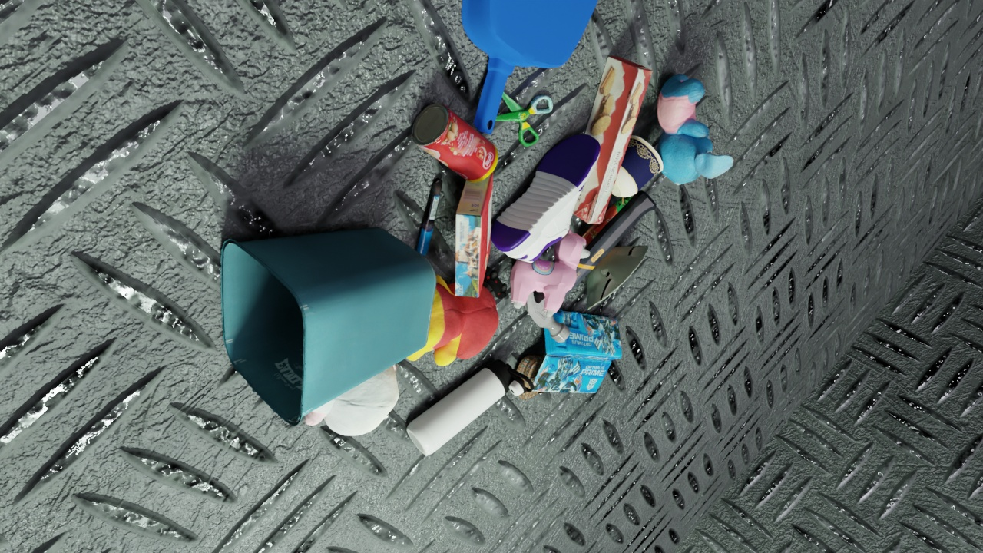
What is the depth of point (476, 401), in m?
1.27
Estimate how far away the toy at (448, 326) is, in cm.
111.3
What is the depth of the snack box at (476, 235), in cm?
106.3
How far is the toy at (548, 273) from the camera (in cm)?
124.1
